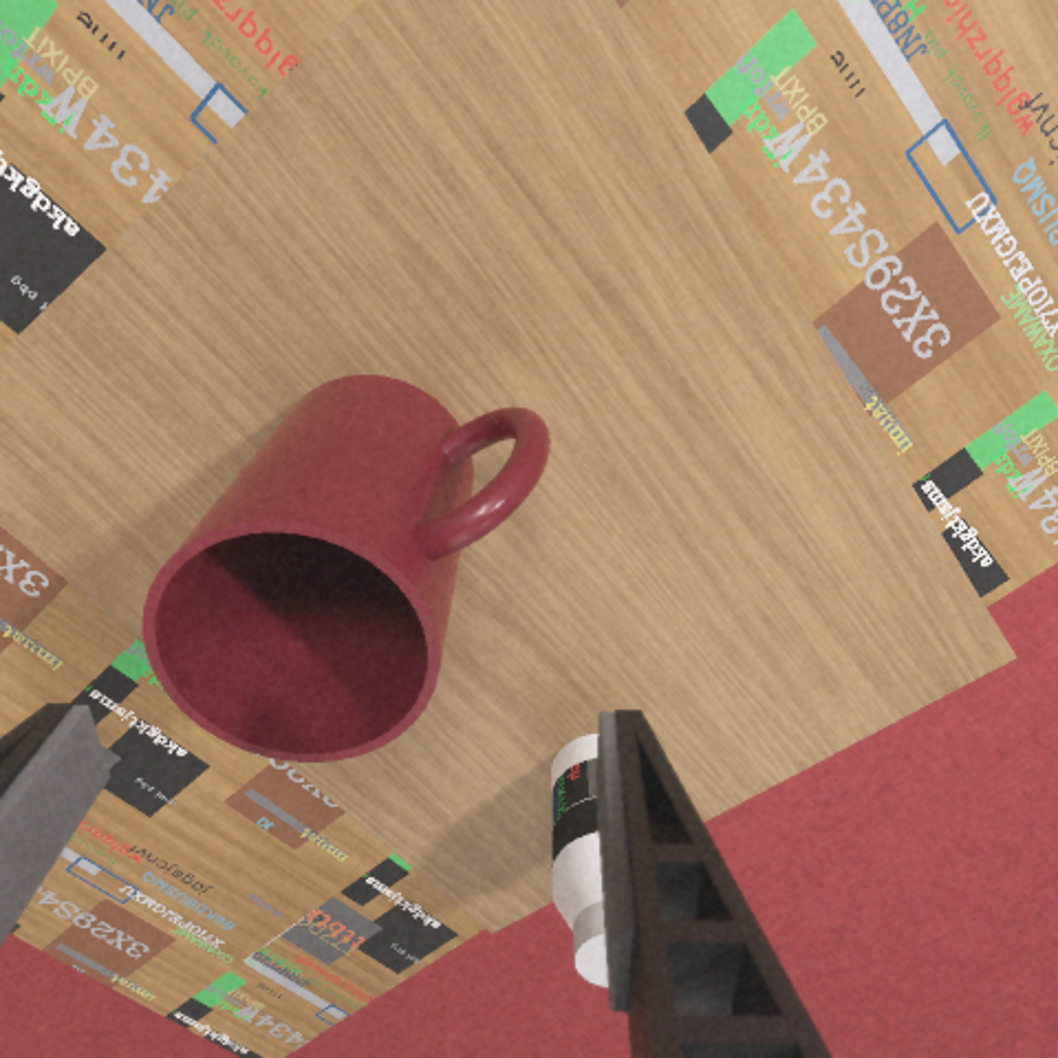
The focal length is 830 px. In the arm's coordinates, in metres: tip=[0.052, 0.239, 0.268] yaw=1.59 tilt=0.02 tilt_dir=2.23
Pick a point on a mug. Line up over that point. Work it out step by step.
Mug: pixel (316, 607)
Spot straight below the gripper: (457, 385)
Error right in the image ≈ -0.044 m
Error up in the image ≈ -0.061 m
Image right, in the arm's axes = (cos(yaw), sin(yaw)) = (cos(1.59), sin(1.59)) = (-0.019, 1.000)
Image up, in the arm's axes = (-sin(yaw), cos(yaw)) = (-1.000, -0.019)
Move = error right * image right + error up * image up = -0.044 * (-0.019, 1.000) + (-0.061) * (-1.000, -0.019) = (0.062, -0.043) m
New position = tip + move = (0.052, 0.239) + (0.062, -0.043) = (0.114, 0.196) m
Distance to move = sqrt(0.062^2 + (-0.043)^2) = 0.075 m
Already lined up (within 0.02 m)? 0.075 >= 0.02, so no
